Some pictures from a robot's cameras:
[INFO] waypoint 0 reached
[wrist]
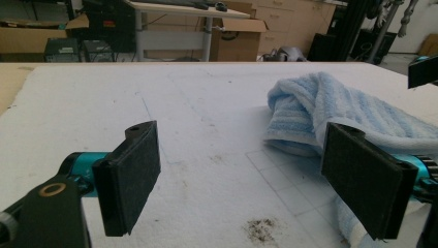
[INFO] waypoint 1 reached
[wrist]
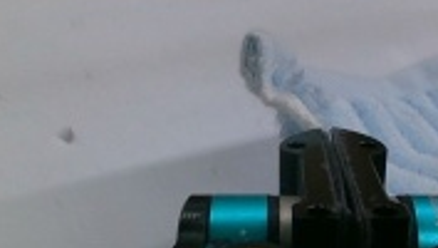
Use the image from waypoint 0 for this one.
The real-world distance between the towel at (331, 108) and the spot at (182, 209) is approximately 14.1 cm.
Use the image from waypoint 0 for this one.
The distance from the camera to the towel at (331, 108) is 18.5 cm.
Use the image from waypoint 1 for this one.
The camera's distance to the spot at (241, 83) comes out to 24.7 cm.
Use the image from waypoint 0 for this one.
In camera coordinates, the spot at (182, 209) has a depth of 15.1 cm.
